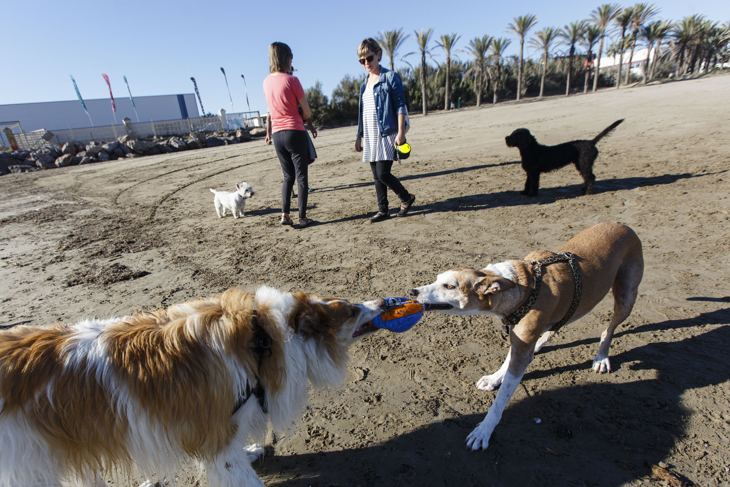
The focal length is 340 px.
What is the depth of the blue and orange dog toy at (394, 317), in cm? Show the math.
Edge pixels: (370, 320), (419, 320)
True size ~ 31.5 cm
Apparent size = 419 - 370 = 49 px
Distance = focal length * true size / apparent size = 340 * 31.5 / 49 = 218.6 cm
